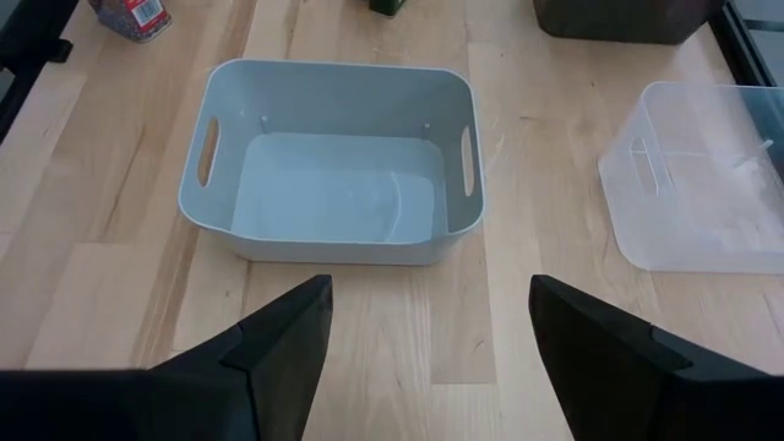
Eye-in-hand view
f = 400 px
### How far from the camera would you say the red boxy spice is? No need to be exact.
38 cm

### How far from the camera would you say the white bin seen at (692, 161) is? No need to be exact.
38 cm

### How far from the camera would you say the grey bin seen at (336, 189) is? No need to be exact.
34 cm

### Horizontally speaking, is the grey bin seen at (336, 189) right of the tool tip? Answer yes or no.
no

### For alignment with the red boxy spice, would you move the gripper left or right?
left

### Determine the vertical component, in the gripper camera image, of the red boxy spice's offset from the gripper's pointing line. No need to be exact.
up by 11 cm

### Left/right offset of the white bin seen at (692, 161) with respect to the end effector? No need to be exact.
right by 28 cm

